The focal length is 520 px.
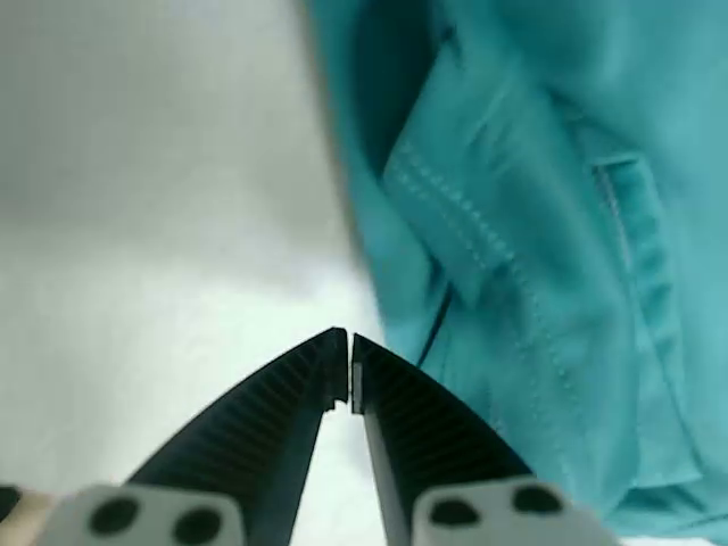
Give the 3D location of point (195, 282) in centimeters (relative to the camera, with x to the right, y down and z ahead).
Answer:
(-4.4, 0.4, 13.9)

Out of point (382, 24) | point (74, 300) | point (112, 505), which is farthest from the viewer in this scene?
point (74, 300)

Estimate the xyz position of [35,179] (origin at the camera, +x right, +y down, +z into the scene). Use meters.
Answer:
(-0.078, -0.021, 0.126)

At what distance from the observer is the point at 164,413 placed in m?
0.16

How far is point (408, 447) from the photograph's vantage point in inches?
3.62

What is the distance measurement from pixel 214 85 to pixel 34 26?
4.0cm

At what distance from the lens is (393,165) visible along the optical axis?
0.404 ft

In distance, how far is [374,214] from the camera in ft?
0.42

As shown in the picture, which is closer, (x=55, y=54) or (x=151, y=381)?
(x=55, y=54)

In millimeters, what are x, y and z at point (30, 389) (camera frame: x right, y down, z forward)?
(-96, 36, 152)

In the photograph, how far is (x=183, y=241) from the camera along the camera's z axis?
0.439 ft

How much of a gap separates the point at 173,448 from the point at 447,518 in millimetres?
48

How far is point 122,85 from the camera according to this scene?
118 millimetres

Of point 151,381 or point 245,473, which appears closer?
point 245,473

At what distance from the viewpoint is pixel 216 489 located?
0.266 ft

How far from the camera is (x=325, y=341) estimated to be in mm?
128

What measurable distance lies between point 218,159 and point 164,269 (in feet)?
0.11

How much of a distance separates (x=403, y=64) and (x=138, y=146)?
6.5 cm

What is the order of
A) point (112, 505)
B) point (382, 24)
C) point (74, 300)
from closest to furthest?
point (112, 505) → point (382, 24) → point (74, 300)

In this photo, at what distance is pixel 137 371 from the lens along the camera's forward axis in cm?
15.0

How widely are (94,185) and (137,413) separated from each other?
0.230 ft

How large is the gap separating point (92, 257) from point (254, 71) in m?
0.06
